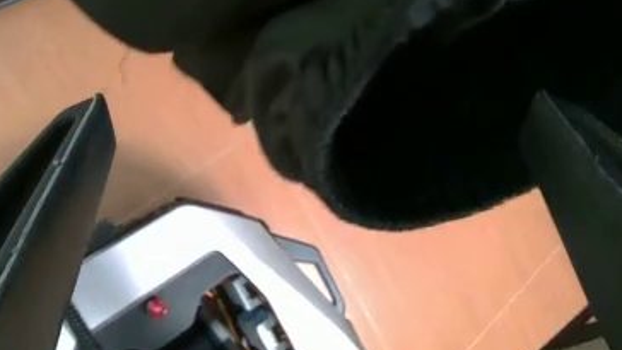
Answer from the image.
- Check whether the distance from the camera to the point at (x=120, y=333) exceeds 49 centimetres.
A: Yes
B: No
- A
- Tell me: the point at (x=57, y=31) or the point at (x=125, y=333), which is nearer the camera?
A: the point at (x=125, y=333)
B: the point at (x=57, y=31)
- A
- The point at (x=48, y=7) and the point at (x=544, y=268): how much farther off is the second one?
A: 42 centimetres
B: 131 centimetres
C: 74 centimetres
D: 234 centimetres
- C
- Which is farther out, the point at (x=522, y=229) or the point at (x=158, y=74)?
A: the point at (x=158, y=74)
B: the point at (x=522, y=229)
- B
